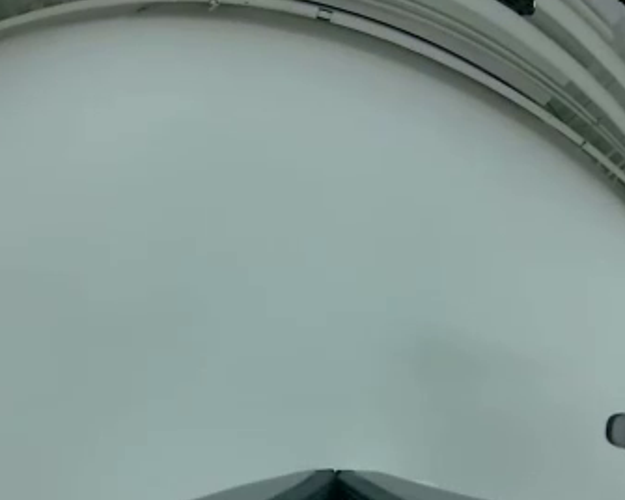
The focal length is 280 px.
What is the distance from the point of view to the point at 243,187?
512mm

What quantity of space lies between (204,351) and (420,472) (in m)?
0.363

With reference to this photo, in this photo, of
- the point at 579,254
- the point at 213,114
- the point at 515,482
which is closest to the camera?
the point at 515,482

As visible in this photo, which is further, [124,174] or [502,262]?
[502,262]

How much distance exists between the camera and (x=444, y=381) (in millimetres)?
391

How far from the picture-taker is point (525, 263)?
0.583m

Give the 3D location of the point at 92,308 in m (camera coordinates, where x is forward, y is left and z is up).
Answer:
(0.349, 0.321, -0.068)

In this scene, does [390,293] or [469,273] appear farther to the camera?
[469,273]

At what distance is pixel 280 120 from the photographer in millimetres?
638

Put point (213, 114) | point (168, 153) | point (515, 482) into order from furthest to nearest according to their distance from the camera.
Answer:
point (213, 114) → point (168, 153) → point (515, 482)

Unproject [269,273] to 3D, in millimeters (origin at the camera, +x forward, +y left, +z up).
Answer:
(431, 66, -34)

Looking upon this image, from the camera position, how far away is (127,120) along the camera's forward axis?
565mm

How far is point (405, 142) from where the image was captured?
0.698 meters

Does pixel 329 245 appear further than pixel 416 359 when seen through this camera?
Yes

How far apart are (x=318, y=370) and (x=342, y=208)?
29.9cm

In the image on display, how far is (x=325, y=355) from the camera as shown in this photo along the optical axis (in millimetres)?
379

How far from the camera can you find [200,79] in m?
0.683

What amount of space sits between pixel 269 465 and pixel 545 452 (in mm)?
533

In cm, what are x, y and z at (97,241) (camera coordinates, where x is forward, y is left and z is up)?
(40.6, 34.4, 3.0)

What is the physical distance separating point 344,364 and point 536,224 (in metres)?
0.708

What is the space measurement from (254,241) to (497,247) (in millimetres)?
528

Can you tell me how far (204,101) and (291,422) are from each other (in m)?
0.689

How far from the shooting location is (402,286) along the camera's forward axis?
467mm
